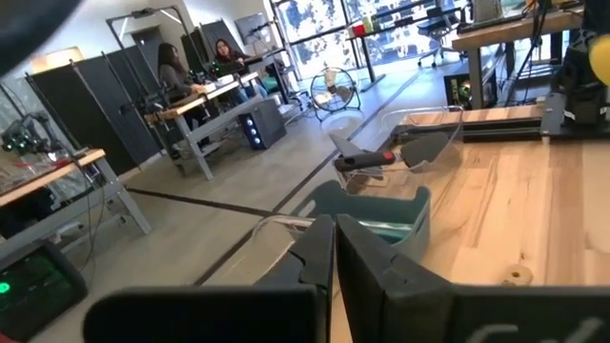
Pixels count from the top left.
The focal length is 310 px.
So how far away from us is the surface at (x=34, y=140) in this picture? 2.60 meters
From the camera, how far is the surface at (x=40, y=156)? 2.60 meters
What's farther from the viewpoint: the surface at (x=471, y=48) or the surface at (x=37, y=264)? The surface at (x=37, y=264)
Estimate how far from the lens the surface at (x=215, y=219) is. 2.71 meters
For the log: distance between the surface at (x=215, y=219) and the surface at (x=471, y=48)? 2.27 meters
distance from camera to the surface at (x=111, y=151)? 4.41 meters
Tell me the distance from the viewpoint to the surface at (x=356, y=91). 4.16 meters
Let me check the distance from the surface at (x=40, y=156) to the surface at (x=37, y=264). 1.01 meters
